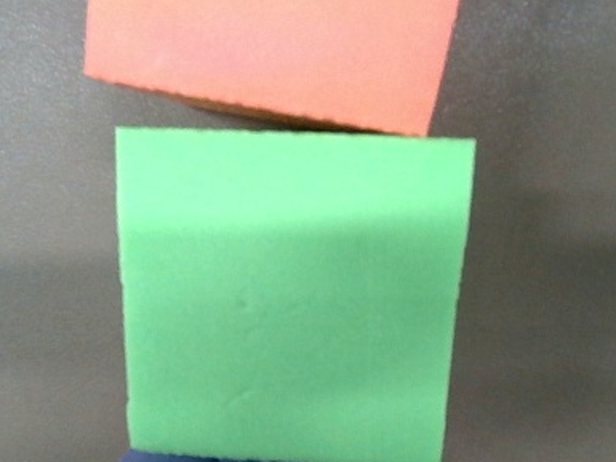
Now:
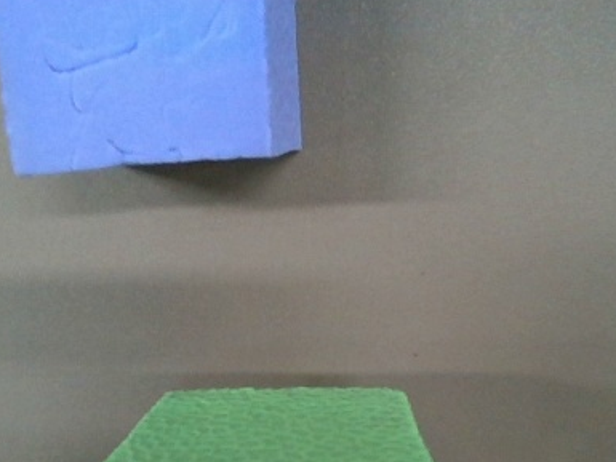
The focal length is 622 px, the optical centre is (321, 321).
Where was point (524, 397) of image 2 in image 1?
out of view
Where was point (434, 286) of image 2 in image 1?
out of view
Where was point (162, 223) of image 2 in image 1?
out of view
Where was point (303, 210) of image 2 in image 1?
out of view
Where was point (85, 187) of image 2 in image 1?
out of view
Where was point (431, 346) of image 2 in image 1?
out of view
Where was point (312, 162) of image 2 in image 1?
out of view
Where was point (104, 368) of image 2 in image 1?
out of view
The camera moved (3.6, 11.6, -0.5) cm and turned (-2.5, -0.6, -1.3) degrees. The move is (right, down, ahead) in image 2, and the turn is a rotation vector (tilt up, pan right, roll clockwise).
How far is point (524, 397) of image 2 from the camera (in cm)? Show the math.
Same point in image 1: out of view, so can't triangulate
Depth by eye ~ 21.1 cm
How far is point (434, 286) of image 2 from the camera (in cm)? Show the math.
Same point in image 1: out of view, so can't triangulate
Depth by eye ~ 20.3 cm
